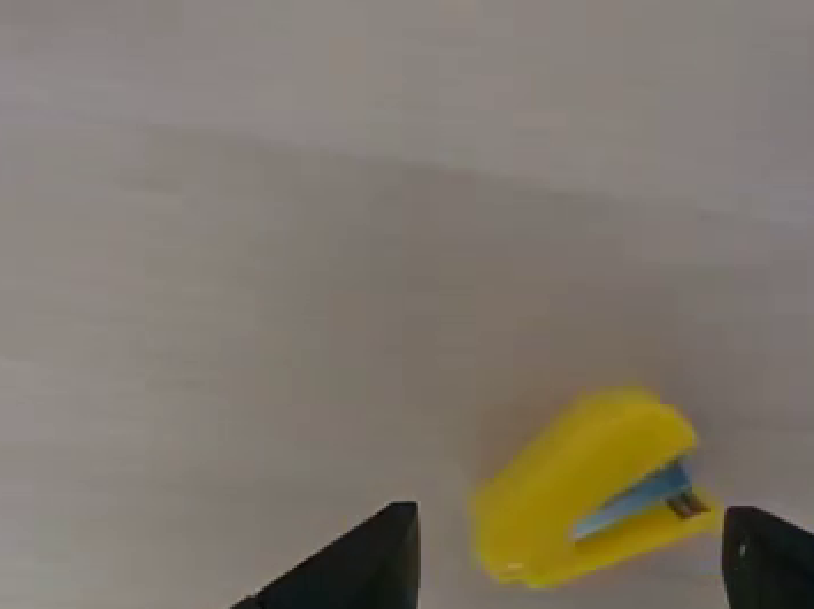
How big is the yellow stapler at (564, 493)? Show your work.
True span ≈ 3.8 cm
Opposite edges: (474, 526), (693, 447)
Apparent span = √((693 - 474)² + (526 - 447)²) = 233 px
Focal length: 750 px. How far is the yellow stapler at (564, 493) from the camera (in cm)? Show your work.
Distance = focal length × true span / apparent span = 750 × 3.8 / 233 = 12.2 cm
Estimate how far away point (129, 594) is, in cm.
13.2
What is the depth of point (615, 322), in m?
0.128
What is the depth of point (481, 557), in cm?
12.3
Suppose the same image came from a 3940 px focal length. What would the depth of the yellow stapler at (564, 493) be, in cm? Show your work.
Distance = focal length × true span / apparent span = 3940 × 3.8 / 233 = 64.3 cm
